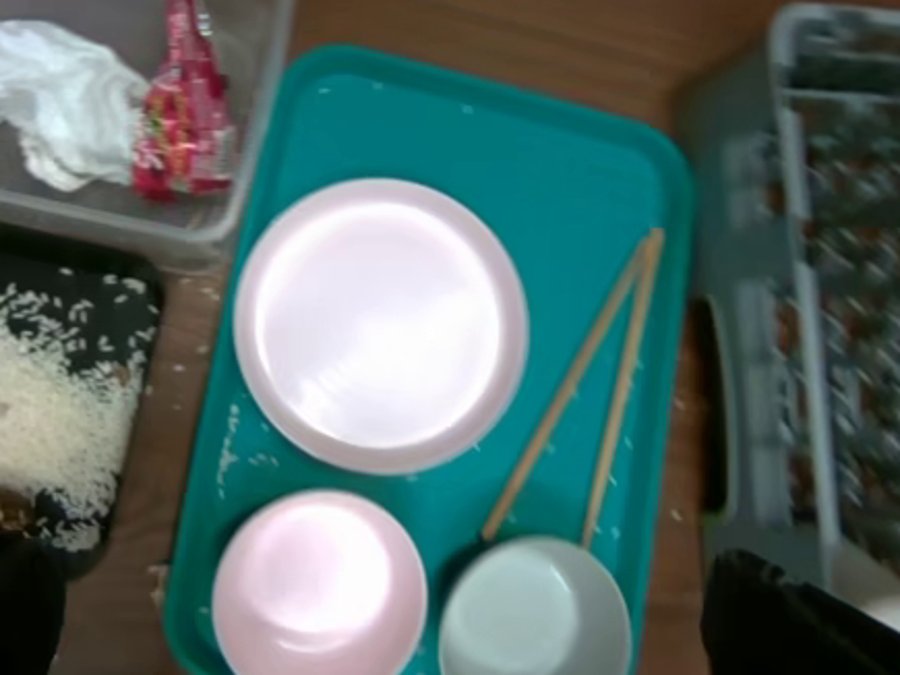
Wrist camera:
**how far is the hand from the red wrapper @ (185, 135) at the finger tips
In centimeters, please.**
35.8 centimeters

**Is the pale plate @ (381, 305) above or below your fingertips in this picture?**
Above

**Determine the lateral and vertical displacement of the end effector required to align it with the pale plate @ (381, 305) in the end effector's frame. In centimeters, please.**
0.4 centimeters left; 10.3 centimeters down

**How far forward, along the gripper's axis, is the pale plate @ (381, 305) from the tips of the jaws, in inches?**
13.2 inches

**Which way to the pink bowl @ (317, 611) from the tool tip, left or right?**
Left

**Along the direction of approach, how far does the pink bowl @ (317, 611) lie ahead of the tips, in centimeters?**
22.0 centimeters

